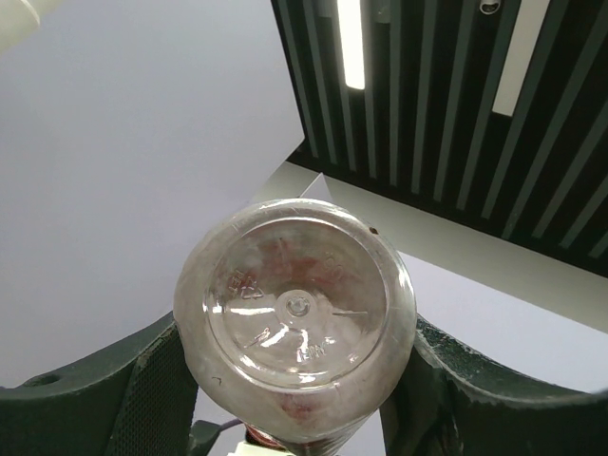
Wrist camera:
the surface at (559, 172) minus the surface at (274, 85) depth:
883 mm
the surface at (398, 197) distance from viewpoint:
2759 mm
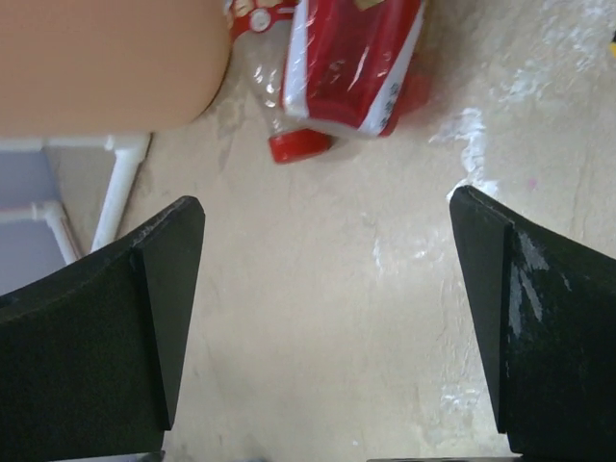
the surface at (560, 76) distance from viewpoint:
204 mm
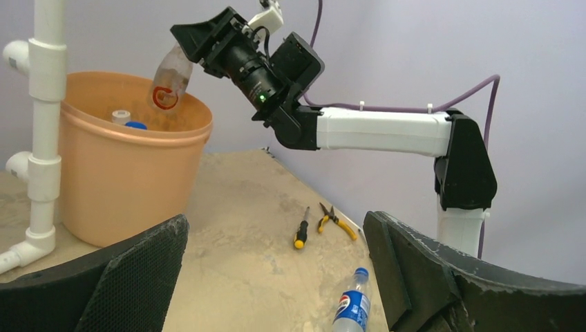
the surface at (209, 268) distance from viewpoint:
552 mm
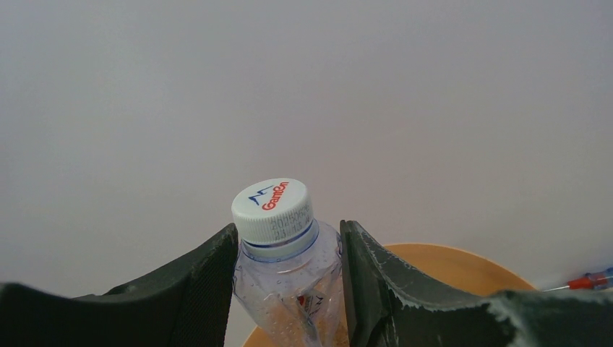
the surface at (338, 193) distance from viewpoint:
352 mm
